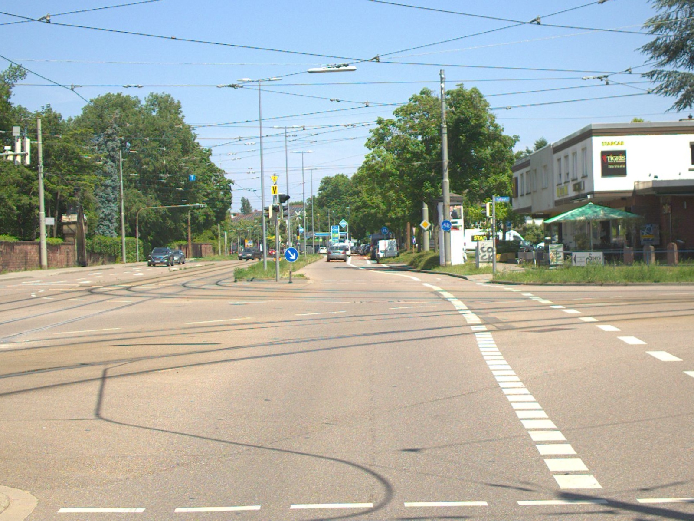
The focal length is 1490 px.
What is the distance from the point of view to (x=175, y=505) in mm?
8713

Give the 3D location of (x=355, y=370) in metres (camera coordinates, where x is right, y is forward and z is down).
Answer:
(0.10, 17.52, 1.29)

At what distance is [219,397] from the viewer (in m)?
14.7

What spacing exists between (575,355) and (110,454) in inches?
372

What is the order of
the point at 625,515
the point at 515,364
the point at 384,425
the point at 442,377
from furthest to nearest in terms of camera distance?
the point at 515,364 → the point at 442,377 → the point at 384,425 → the point at 625,515

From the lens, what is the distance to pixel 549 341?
71.1 ft

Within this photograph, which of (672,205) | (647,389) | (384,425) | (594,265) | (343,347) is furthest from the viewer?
(672,205)

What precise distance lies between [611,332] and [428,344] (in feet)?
11.3

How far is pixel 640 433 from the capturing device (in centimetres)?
1149

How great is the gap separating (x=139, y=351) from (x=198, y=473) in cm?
1149

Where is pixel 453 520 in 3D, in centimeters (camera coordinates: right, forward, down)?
(58, 813, 141)

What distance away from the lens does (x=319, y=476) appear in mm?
9658

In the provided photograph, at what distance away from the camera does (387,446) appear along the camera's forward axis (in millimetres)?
11060

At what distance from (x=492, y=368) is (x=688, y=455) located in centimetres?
712

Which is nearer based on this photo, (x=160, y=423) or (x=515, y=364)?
(x=160, y=423)

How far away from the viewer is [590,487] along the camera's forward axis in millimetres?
9145

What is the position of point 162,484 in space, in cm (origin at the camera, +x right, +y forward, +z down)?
(-118, 953, 142)

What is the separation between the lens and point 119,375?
17311 millimetres

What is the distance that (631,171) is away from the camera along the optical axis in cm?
7279

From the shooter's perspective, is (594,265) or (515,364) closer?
(515,364)

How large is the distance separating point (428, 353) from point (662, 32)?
140ft

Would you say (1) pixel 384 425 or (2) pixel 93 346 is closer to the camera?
(1) pixel 384 425

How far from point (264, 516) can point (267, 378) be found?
333 inches
